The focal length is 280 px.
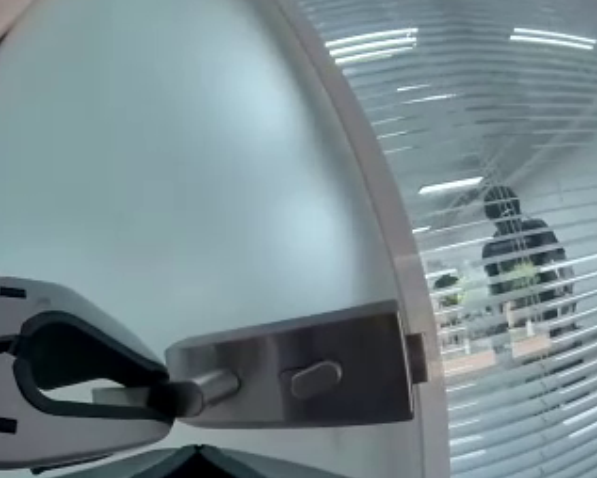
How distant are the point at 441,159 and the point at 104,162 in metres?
0.529

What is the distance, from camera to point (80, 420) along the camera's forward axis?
8.0 centimetres

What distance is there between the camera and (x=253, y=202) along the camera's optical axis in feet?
1.295

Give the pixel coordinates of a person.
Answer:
(522, 264)

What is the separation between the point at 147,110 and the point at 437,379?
0.595m

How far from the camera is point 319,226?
37.7 cm

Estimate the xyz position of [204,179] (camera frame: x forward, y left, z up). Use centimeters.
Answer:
(41.2, 13.4, 9.2)

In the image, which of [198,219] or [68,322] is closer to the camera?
[68,322]

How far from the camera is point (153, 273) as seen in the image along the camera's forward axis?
369 mm

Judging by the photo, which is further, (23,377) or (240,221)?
(240,221)

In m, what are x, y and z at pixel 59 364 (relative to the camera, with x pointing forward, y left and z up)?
(0.110, 0.131, -0.066)

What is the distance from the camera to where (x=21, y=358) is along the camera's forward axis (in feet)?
0.247

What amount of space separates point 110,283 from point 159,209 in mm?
140

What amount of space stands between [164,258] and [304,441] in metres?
0.311

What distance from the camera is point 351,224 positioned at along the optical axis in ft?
1.227

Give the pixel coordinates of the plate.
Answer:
(306, 373)

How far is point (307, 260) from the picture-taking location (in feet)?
1.197

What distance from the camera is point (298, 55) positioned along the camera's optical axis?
1.514 feet

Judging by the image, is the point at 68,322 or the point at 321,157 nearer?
the point at 68,322
